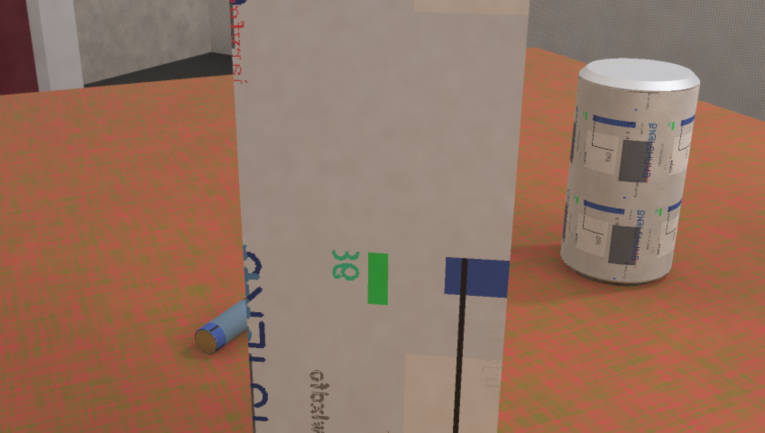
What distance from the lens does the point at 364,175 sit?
0.800ft

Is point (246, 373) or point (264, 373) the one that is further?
point (246, 373)

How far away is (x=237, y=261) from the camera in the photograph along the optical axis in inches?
20.84

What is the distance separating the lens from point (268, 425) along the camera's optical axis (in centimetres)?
28.1

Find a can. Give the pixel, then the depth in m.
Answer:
(628, 169), 0.473 m

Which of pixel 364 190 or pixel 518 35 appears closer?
pixel 518 35

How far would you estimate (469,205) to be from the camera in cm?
24.3

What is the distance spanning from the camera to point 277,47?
0.233 metres

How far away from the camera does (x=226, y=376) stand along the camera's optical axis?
41.1 centimetres

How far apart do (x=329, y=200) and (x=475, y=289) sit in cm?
5.0

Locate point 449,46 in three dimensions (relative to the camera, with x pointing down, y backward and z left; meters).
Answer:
(-0.045, -0.227, -0.018)

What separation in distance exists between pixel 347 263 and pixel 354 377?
1.55 inches

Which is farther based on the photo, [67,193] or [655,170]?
[67,193]

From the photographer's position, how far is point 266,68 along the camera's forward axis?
0.235 metres

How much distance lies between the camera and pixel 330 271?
0.842 ft

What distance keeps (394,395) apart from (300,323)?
38 mm

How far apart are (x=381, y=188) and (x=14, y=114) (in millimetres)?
683

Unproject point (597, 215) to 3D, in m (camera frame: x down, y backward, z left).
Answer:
(-0.001, -0.490, -0.123)
